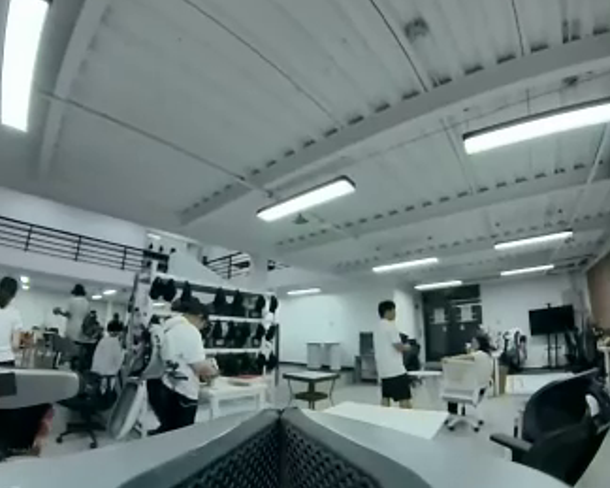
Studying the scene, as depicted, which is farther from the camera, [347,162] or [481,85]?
[347,162]

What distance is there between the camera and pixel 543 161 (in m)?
2.592

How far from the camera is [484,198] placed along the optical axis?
328.5 centimetres

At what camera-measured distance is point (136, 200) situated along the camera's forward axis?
3.544m

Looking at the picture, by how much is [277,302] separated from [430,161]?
2938 millimetres

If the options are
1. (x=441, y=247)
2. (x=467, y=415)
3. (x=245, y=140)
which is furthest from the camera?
(x=441, y=247)

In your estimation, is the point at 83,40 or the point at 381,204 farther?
the point at 381,204

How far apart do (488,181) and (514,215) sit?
4.309 ft

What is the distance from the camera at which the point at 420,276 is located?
556.1 cm

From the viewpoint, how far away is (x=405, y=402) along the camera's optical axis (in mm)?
3050

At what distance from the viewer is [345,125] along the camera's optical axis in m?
2.360

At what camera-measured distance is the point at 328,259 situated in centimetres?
552.7

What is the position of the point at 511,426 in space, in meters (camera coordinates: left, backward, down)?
(-2.597, -2.697, 2.191)

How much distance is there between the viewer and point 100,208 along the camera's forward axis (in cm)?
321.2

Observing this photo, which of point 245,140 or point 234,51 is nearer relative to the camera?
point 234,51

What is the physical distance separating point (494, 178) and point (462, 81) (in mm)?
1700

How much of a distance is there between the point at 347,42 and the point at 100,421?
4.382 metres

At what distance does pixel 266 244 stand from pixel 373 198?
221.8cm

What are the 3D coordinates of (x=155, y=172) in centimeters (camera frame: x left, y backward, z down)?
(167.5, -295.0, -83.3)

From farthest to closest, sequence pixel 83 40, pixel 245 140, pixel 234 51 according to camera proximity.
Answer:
pixel 245 140 → pixel 234 51 → pixel 83 40

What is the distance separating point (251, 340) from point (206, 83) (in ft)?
10.695

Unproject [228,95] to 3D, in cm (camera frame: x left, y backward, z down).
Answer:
(56.6, -201.4, -114.2)

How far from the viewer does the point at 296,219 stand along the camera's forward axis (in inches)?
134.10
